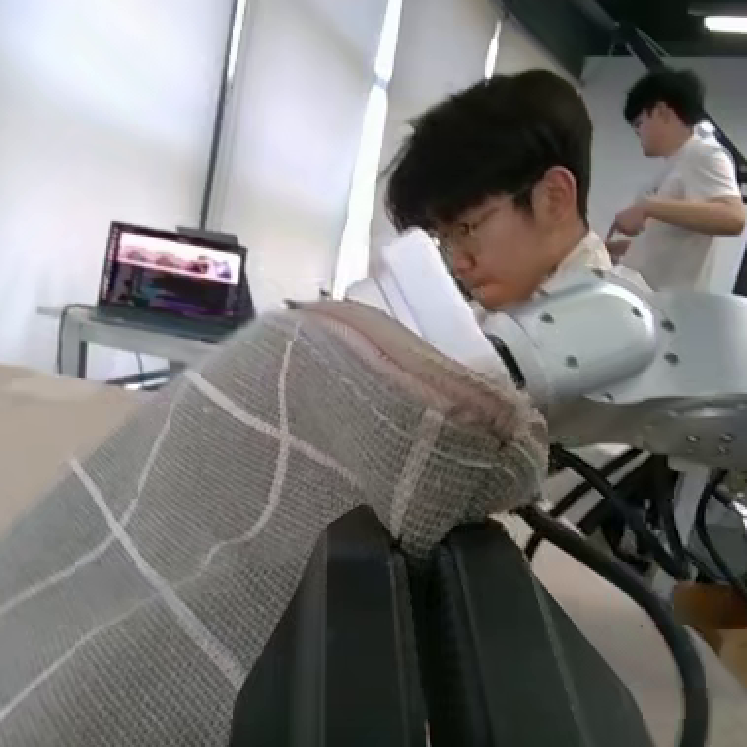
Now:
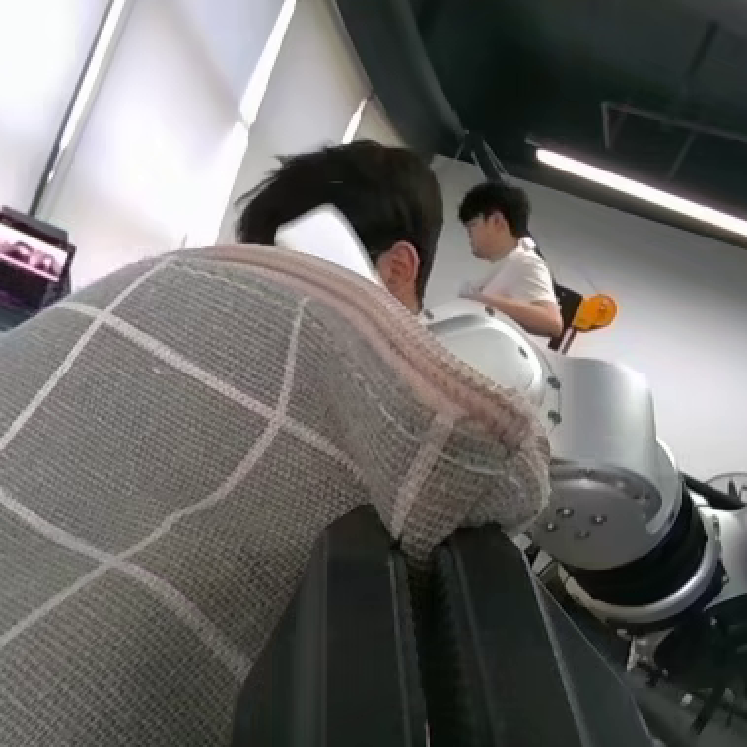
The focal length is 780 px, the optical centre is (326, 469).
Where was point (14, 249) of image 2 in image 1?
[194, 263]
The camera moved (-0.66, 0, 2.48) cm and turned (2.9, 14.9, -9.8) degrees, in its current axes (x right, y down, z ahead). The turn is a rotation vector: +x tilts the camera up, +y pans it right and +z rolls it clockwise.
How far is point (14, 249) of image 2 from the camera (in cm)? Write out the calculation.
Match in image 1: (194, 263)
Lens distortion: small
With the camera's turn undone = (194, 263) rotated by (-2.9, -14.9, 9.8) degrees = (13, 252)
Disparity in y = 252 - 249 = 3 px, too small to triangulate
Estimated depth ≈ 129.4 cm
